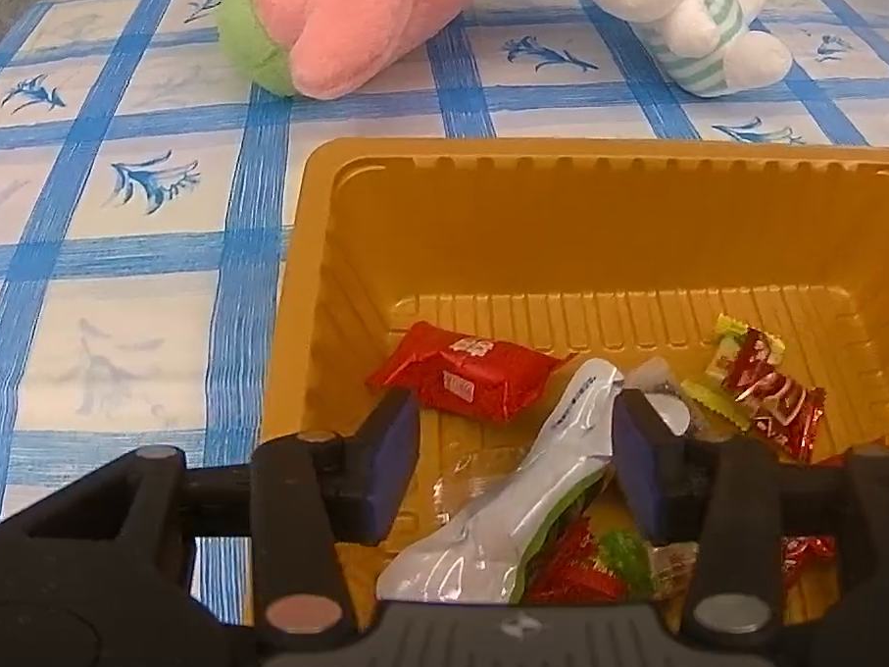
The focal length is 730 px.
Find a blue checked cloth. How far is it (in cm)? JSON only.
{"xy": [78, 195], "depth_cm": 34.2}
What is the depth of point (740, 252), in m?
0.31
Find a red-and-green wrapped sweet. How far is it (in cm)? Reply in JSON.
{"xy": [581, 567], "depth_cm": 21.0}
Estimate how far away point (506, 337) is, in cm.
29.7
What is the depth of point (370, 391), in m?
0.26
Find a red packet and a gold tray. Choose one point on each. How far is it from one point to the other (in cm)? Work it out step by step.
Red packet: at (466, 382), depth ≈ 25.0 cm
Gold tray: at (881, 235), depth ≈ 30.5 cm
Difference in the image plane ≈ 19.0 cm
Depth difference = 30.5 − 25.0 = 5.5 cm
Distance = √(difference in the image plane² + depth difference²) = √(19.0² + 5.5²) = 19.8 cm
